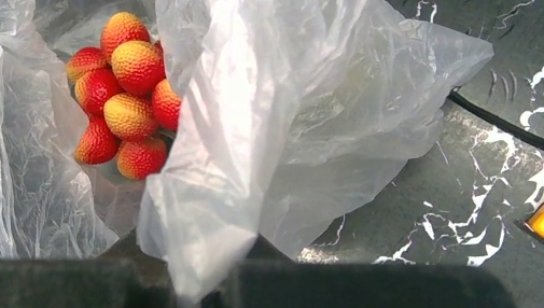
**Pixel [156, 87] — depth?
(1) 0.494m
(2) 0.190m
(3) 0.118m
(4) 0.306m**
4

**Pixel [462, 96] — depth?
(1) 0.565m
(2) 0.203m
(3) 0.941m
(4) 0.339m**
4

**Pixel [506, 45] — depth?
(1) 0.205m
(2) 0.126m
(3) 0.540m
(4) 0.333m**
4

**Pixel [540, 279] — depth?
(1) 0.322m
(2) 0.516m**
1

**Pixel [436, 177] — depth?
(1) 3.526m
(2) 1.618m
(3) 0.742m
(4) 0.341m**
4

